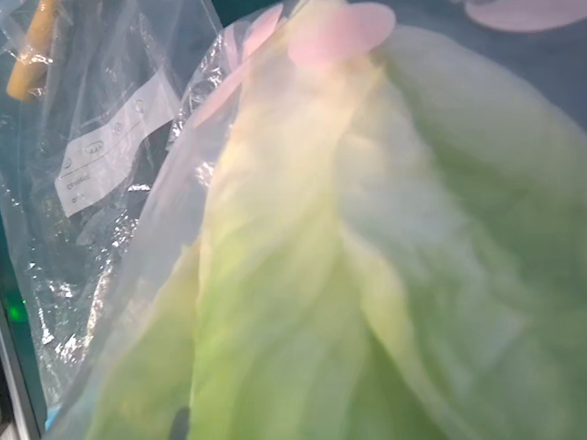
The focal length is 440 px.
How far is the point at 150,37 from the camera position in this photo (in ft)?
0.988

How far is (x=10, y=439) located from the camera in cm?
34.3

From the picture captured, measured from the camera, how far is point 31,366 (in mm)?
353

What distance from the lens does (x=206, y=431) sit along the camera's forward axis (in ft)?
0.378

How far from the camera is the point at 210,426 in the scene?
4.58 inches

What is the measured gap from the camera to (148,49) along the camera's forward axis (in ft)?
0.983

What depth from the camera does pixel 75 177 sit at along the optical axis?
0.320 m
